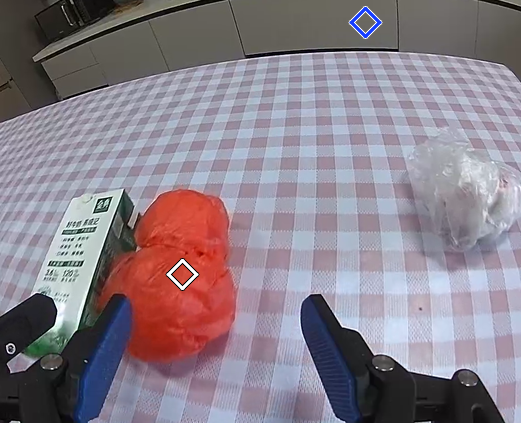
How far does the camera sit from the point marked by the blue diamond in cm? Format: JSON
{"estimate_cm": 120.5}
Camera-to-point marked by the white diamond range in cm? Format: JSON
{"estimate_cm": 14.3}
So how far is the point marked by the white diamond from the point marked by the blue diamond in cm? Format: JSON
{"estimate_cm": 149.7}
